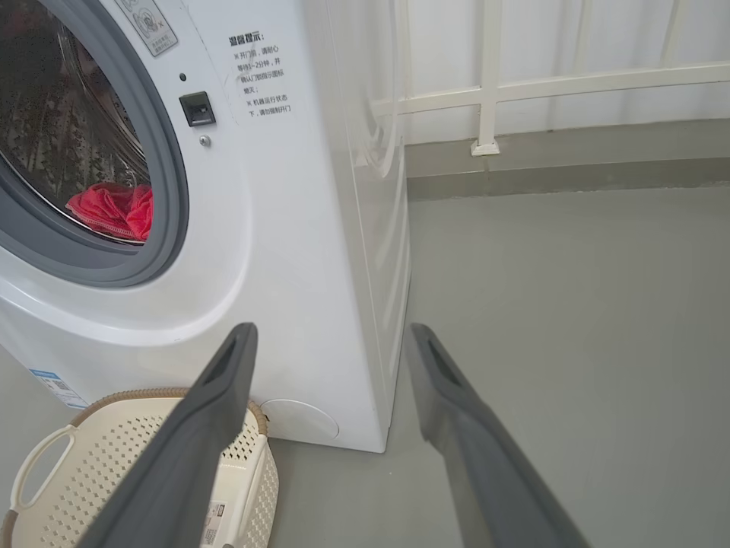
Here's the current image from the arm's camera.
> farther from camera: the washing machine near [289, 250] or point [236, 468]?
point [236, 468]
